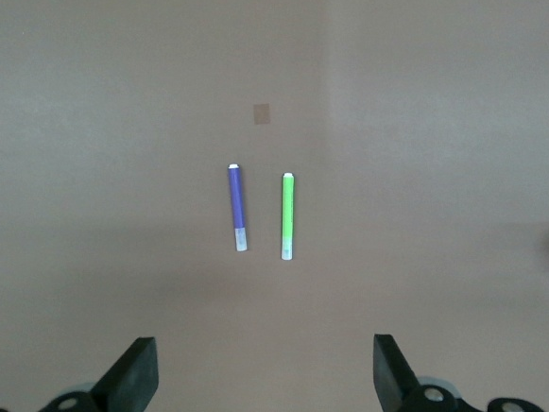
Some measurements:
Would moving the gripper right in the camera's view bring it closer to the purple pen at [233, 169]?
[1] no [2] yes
1
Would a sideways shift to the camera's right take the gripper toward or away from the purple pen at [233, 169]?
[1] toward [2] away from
2
